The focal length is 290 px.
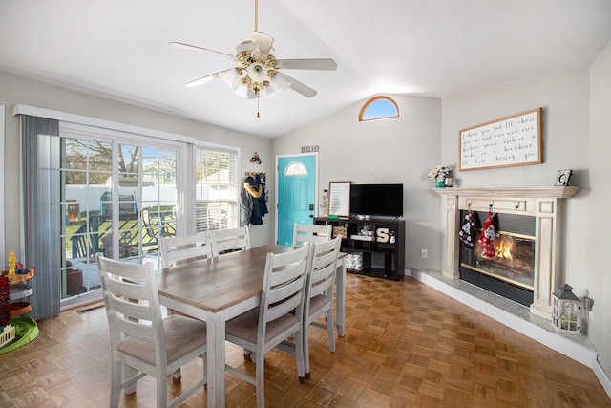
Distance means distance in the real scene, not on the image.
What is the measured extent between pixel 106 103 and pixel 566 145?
471 centimetres

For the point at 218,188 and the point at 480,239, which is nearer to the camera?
the point at 480,239

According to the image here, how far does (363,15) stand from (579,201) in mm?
2438

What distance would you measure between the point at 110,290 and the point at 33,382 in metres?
1.16

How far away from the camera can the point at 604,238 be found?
2.06 m

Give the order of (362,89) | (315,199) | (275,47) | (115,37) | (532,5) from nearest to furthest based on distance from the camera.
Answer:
(532,5) → (115,37) → (275,47) → (362,89) → (315,199)

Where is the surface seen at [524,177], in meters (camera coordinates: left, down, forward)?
(-2.25, -0.28, 2.98)

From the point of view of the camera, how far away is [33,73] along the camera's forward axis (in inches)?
104

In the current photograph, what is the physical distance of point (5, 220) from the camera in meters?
2.62

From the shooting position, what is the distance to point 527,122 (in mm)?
2930

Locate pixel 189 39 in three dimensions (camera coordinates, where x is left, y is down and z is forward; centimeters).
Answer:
(107, -152, 268)

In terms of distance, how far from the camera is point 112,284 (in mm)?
1441

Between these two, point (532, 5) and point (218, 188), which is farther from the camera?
point (218, 188)

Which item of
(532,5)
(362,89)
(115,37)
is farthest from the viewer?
(362,89)

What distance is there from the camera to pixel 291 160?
5.55m

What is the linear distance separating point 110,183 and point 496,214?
4.50 metres

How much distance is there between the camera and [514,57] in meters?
2.63

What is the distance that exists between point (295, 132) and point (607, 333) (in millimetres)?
4756

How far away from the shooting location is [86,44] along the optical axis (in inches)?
95.7

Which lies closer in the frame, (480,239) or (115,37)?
(115,37)

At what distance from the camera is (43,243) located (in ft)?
9.11

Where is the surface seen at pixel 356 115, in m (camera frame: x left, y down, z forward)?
(-0.87, -1.51, 4.91)

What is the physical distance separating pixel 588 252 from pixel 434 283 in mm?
1791
